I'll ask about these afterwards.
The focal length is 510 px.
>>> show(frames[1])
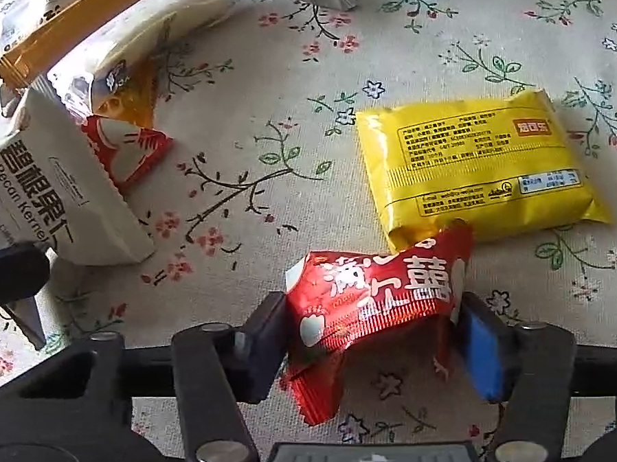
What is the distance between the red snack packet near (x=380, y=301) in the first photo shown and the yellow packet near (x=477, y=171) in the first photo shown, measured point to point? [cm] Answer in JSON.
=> {"result_cm": 6.8}
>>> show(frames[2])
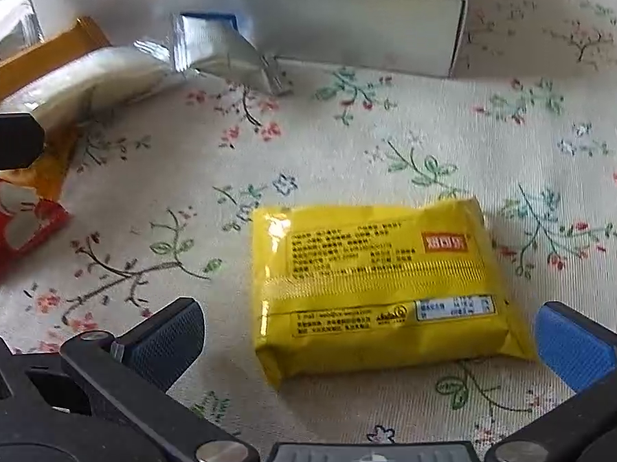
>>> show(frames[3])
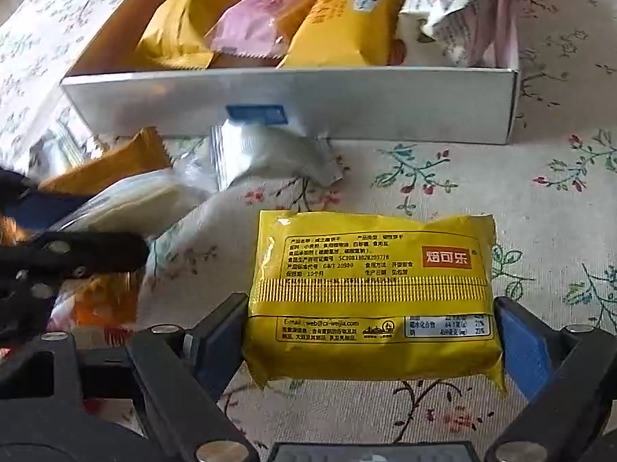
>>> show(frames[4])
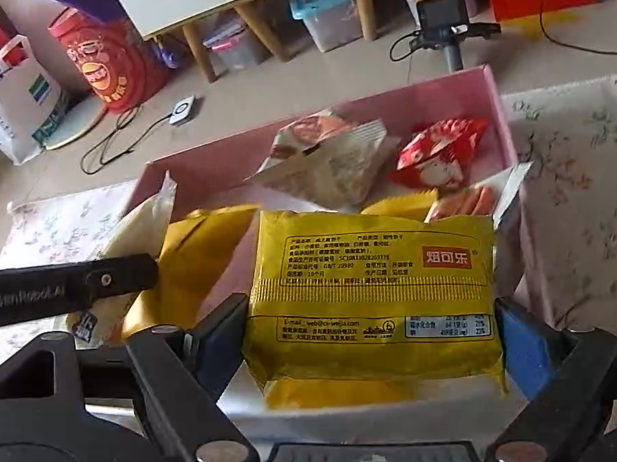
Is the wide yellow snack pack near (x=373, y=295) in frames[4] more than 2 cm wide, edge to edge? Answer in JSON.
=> {"result": true}
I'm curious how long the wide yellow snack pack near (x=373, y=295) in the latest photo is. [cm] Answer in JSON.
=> {"result_cm": 6.4}
